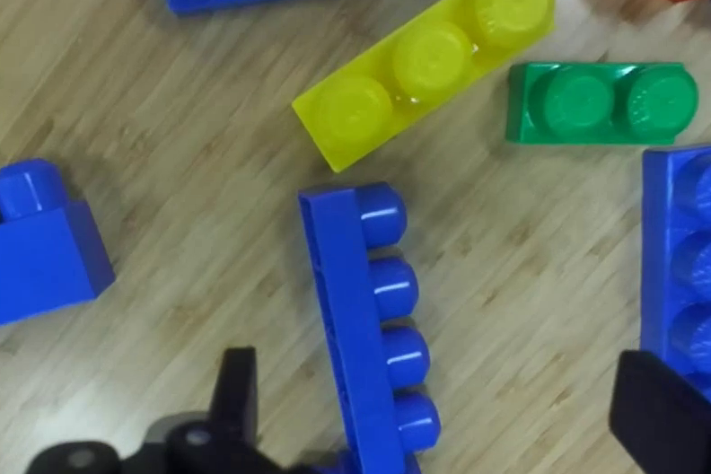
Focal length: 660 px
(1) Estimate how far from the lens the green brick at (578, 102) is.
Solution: 234 millimetres
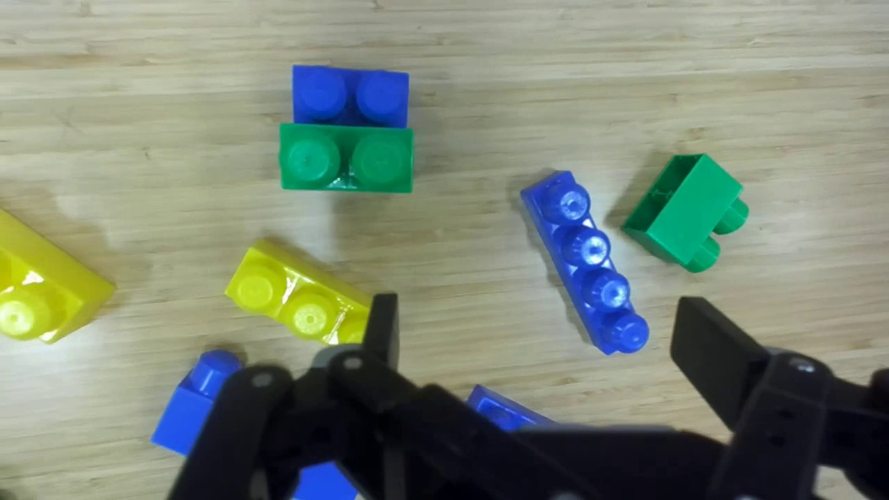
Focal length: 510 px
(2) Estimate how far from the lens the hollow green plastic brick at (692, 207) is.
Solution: 334 millimetres
